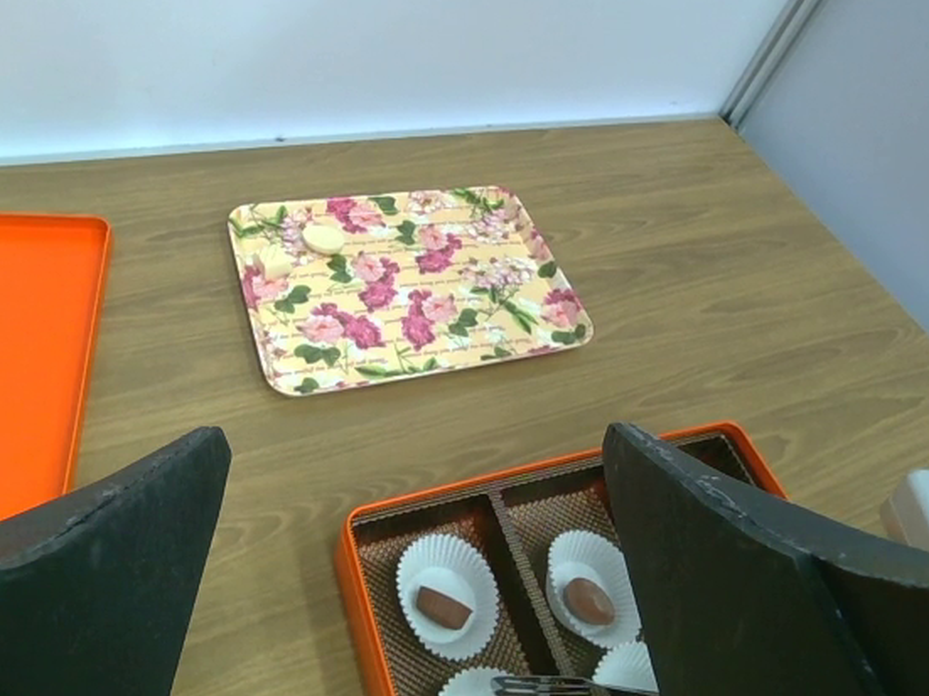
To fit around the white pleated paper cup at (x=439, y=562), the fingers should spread 6 centimetres.
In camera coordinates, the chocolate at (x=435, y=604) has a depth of 42 centimetres.
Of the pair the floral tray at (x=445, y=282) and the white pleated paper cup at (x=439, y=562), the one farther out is the floral tray.
